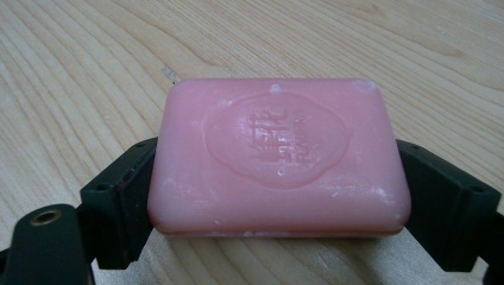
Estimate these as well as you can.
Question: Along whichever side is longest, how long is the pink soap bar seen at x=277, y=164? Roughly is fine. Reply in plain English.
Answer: Taking its longest dimension, the pink soap bar seen at x=277, y=164 measures about 7 cm.

